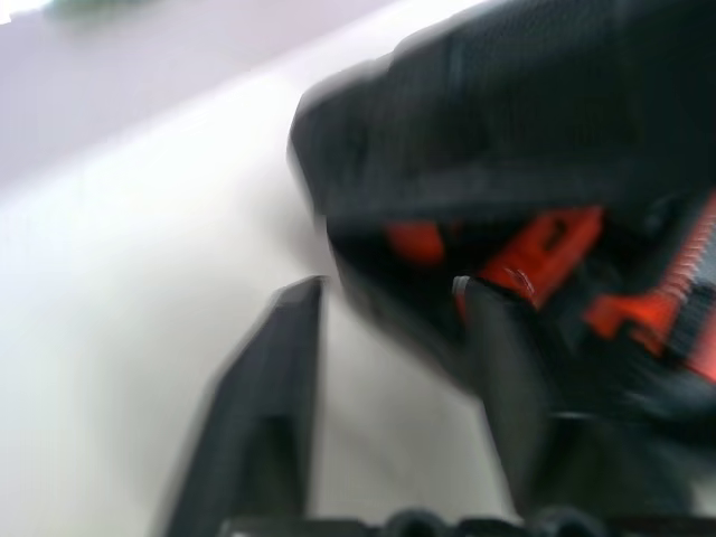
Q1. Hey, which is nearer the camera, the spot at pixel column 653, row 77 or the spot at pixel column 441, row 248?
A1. the spot at pixel column 653, row 77

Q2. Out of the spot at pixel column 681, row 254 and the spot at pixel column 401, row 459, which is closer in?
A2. the spot at pixel column 401, row 459

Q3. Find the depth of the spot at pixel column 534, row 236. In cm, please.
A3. about 13.4cm

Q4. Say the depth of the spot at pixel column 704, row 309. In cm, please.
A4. about 11.8cm

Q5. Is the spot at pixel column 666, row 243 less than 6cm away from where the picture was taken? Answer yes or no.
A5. no

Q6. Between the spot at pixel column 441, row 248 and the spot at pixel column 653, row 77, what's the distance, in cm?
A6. about 6.3cm

